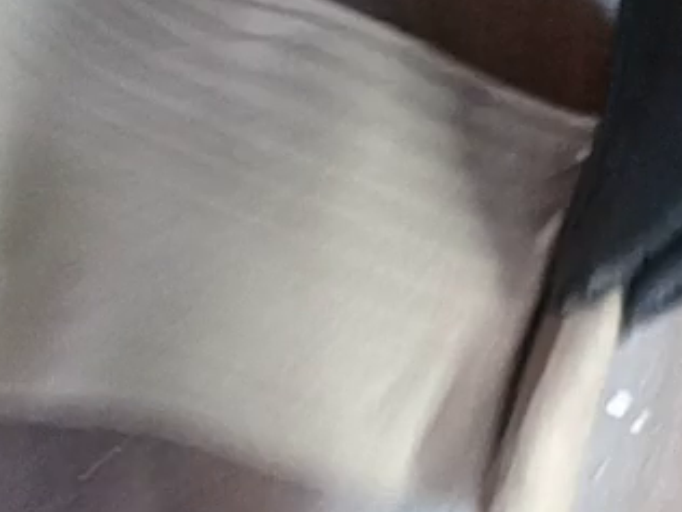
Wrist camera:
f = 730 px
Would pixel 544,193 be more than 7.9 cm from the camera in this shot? yes
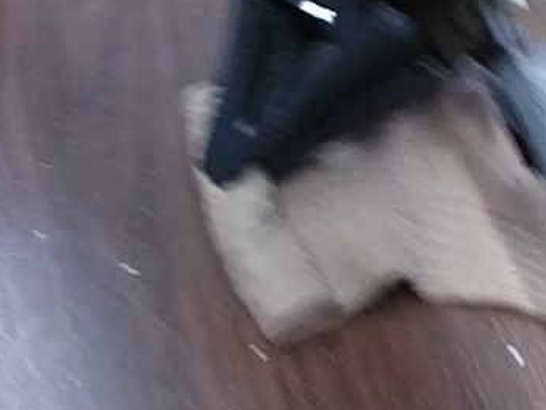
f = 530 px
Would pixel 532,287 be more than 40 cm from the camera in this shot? no
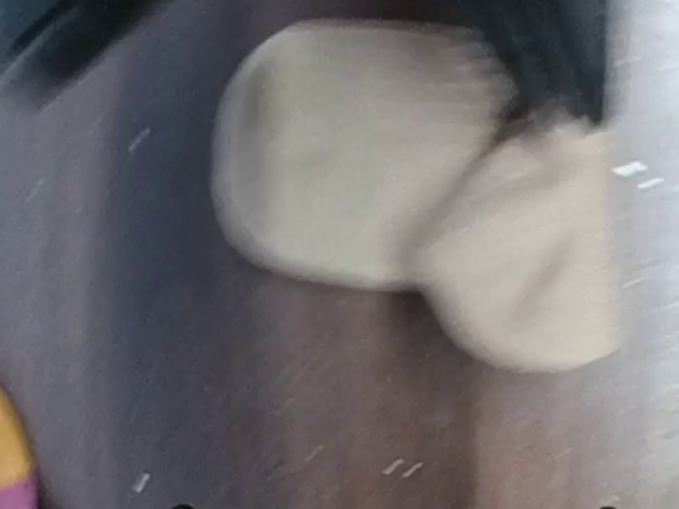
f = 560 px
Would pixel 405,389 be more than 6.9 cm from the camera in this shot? yes
